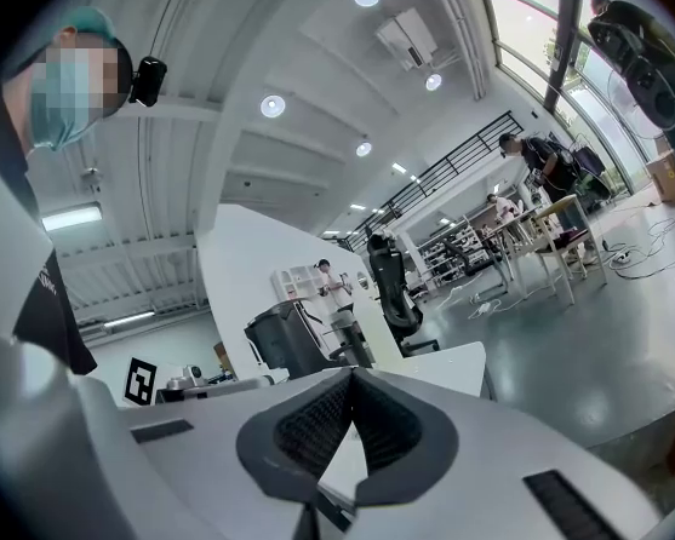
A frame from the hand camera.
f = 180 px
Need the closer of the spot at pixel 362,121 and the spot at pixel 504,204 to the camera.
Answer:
The spot at pixel 504,204 is closest.
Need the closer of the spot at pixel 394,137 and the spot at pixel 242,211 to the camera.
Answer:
The spot at pixel 242,211 is closest.
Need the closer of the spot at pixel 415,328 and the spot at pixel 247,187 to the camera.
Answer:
The spot at pixel 415,328 is closest.
